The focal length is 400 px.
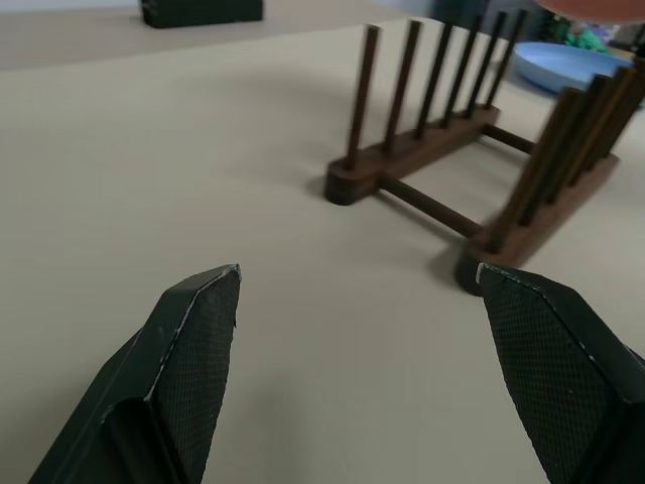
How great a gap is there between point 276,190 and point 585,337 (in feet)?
0.65

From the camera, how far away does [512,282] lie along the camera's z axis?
0.286ft

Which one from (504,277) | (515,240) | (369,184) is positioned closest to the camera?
(504,277)

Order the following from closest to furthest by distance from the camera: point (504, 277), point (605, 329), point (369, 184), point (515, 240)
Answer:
point (605, 329) → point (504, 277) → point (515, 240) → point (369, 184)

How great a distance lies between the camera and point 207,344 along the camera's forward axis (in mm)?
78

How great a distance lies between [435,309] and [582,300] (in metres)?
0.11

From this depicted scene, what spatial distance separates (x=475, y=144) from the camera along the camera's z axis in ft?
1.11

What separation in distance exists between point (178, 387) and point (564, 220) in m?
0.26

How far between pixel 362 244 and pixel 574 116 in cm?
11.3

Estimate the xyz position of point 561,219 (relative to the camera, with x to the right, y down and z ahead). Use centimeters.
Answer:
(14.2, -1.5, 23.5)

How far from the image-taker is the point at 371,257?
0.21 meters

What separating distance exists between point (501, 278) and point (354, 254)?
0.383 ft

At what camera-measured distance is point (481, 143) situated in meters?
0.34

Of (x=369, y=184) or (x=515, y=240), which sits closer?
(x=515, y=240)

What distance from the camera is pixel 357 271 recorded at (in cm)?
19.7

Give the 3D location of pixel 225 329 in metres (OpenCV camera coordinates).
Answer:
(-0.022, 0.019, 0.090)

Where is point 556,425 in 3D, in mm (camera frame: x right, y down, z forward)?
(42, 32, 70)

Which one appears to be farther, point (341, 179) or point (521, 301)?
point (341, 179)

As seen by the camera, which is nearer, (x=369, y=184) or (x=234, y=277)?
(x=234, y=277)

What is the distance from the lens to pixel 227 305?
9.3 centimetres

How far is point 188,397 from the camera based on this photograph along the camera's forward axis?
0.07 m

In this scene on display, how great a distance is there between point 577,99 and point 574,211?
12.9 centimetres

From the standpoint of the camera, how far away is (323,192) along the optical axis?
24.9 cm
